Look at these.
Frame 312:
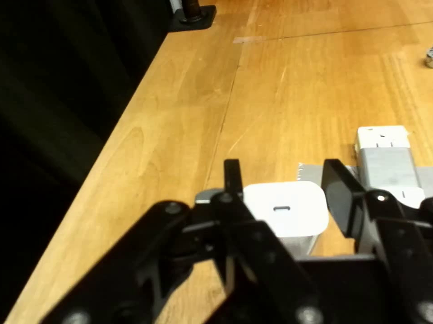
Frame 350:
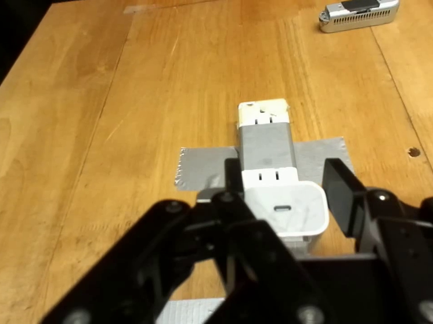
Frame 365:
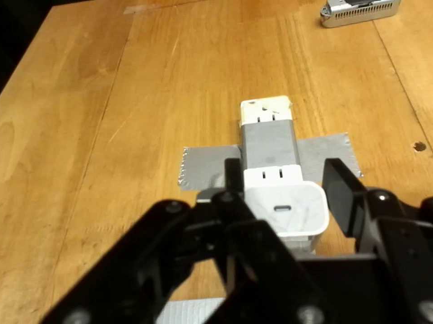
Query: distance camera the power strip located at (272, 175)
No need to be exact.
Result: Somewhere near 25 centimeters.
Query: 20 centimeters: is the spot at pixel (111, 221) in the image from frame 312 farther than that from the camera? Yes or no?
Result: Yes
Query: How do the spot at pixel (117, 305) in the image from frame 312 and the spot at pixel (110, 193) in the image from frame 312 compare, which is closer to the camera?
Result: The spot at pixel (117, 305) in the image from frame 312, by the look of it.
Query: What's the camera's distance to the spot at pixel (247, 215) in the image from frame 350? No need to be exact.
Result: Looks like 11 centimeters.
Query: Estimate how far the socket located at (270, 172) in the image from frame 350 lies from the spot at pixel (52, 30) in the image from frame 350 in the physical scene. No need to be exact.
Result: ~44 centimeters
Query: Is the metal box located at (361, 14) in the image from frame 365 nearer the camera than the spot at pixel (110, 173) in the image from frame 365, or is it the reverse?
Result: The spot at pixel (110, 173) in the image from frame 365 is the nearer one.
